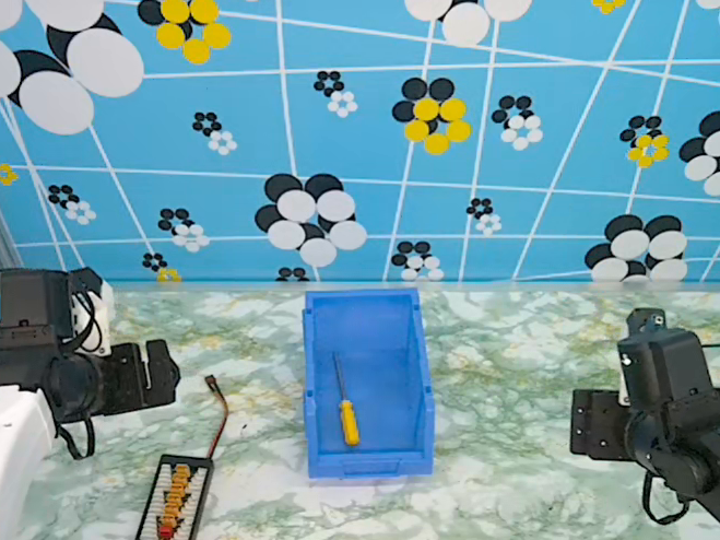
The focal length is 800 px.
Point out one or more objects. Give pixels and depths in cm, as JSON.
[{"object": "brown bent hex key", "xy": [209, 378], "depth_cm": 111.5}]
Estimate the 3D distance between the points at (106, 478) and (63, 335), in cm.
36.8
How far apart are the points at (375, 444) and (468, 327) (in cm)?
25.0
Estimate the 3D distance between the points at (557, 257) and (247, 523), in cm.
62.4
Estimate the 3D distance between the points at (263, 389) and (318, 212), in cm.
27.4
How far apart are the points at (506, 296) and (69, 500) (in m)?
0.682
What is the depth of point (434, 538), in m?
0.968
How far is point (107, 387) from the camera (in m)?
0.764
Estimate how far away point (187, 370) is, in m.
1.129
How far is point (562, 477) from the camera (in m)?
1.018
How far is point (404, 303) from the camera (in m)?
1.071
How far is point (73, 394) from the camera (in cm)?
65.9
